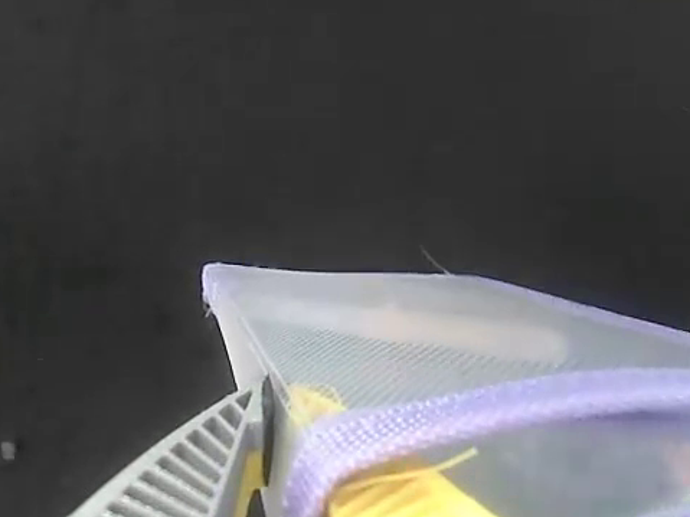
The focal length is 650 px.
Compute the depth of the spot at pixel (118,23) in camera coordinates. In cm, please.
about 36.9 centimetres
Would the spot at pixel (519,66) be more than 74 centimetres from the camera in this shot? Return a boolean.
false
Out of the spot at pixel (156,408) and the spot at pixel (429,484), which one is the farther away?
the spot at pixel (156,408)
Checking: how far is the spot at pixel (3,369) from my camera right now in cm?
about 31.2 centimetres
